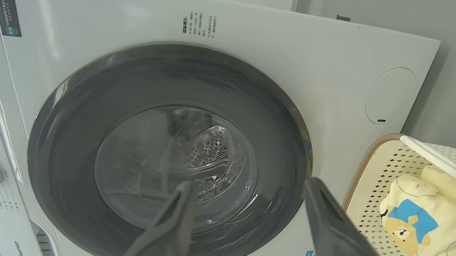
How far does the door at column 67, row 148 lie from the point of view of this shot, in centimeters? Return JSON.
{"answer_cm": 45.2}
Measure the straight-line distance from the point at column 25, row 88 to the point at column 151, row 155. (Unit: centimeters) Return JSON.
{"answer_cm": 21.3}
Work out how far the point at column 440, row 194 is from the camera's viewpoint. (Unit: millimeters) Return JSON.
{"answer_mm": 397}
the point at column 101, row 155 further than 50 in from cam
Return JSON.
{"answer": false}
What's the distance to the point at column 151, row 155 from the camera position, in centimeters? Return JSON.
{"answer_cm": 52.7}
